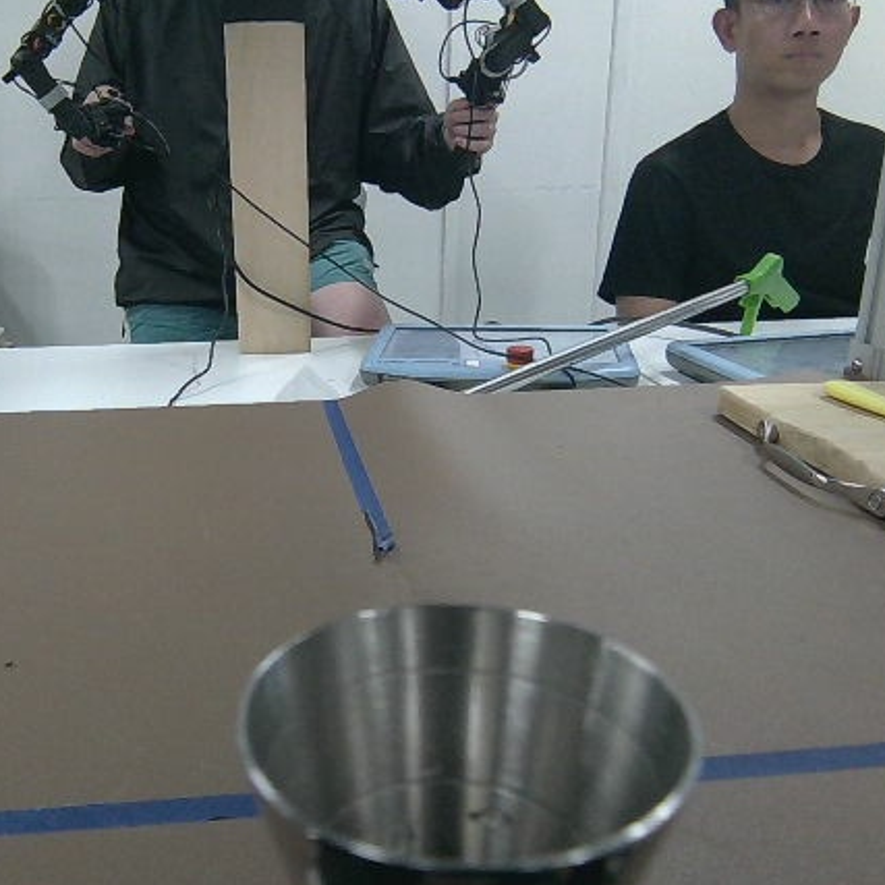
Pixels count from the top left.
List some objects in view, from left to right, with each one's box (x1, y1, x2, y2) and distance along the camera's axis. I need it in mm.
- blue tablet: [361, 323, 640, 388], 1092 mm
- red button: [506, 344, 535, 367], 1016 mm

